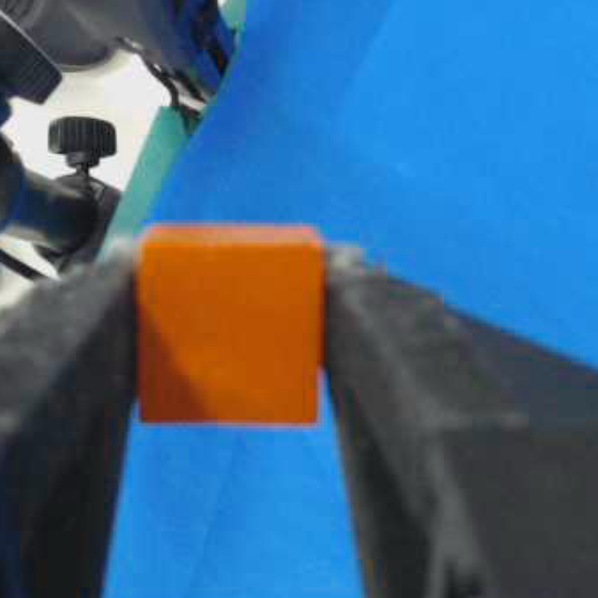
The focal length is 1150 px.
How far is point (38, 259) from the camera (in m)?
0.442
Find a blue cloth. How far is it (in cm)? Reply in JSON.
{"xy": [522, 76], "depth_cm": 43.0}
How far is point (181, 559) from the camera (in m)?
0.420
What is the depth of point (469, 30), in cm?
43.3
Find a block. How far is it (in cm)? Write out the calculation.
Pixel: (229, 294)
Opposite edges: (230, 227), (230, 421)
Size in pixels = 421 - 227 = 194 px
Real size: about 2.5 cm
Distance from the camera = focal length * real size / size in pixels = 1150 * 2.5 / 194 = 14.8 cm
